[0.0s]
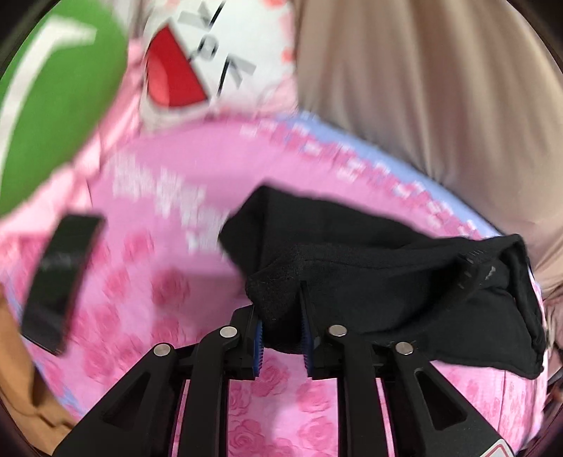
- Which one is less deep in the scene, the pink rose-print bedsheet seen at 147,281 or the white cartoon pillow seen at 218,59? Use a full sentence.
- Checking the pink rose-print bedsheet seen at 147,281 against the white cartoon pillow seen at 218,59, the one with less depth is the pink rose-print bedsheet.
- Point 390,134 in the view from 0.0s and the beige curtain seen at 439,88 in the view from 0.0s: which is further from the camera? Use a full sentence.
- Depth comparison of point 390,134 in the view from 0.0s and the beige curtain seen at 439,88 in the view from 0.0s: the farther is point 390,134 in the view from 0.0s.
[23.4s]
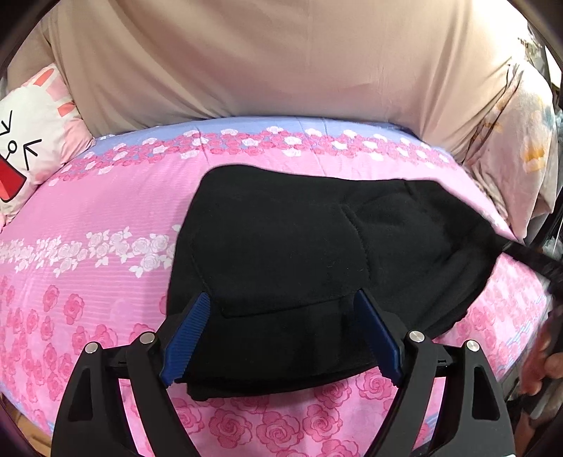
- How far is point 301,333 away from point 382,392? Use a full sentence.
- Taking depth into account, point 301,333 and point 382,392 are 120 mm apart.
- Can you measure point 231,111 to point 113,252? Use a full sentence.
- Going straight from point 231,111 to point 113,252 covers 480 mm.
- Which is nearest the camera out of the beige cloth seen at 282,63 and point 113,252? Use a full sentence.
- Of point 113,252 and the beige cloth seen at 282,63, the one nearer the lens is point 113,252.
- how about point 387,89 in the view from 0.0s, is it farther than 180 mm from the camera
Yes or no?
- yes
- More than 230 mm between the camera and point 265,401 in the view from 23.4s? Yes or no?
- no
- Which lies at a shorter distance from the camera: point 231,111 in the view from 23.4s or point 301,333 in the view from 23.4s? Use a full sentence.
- Of point 231,111 in the view from 23.4s and point 301,333 in the view from 23.4s, the shallower in depth is point 301,333 in the view from 23.4s.
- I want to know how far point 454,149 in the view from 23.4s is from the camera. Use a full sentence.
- Seen from the camera, point 454,149 in the view from 23.4s lies at a depth of 612 mm.
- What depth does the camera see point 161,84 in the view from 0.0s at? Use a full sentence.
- The distance between the lens and point 161,84 in the view from 0.0s is 323 mm.
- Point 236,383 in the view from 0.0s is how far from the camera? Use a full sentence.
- The distance from the camera to point 236,383 in the view from 0.0s comes out to 134 mm.
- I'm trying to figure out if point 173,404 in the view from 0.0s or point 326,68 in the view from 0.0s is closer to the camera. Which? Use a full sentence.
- Checking point 173,404 in the view from 0.0s against point 326,68 in the view from 0.0s, the one with less depth is point 173,404 in the view from 0.0s.
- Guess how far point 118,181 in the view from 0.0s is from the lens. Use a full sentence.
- Measured from the camera, point 118,181 in the view from 0.0s is 272 mm away.
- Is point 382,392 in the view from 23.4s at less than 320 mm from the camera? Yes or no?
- yes
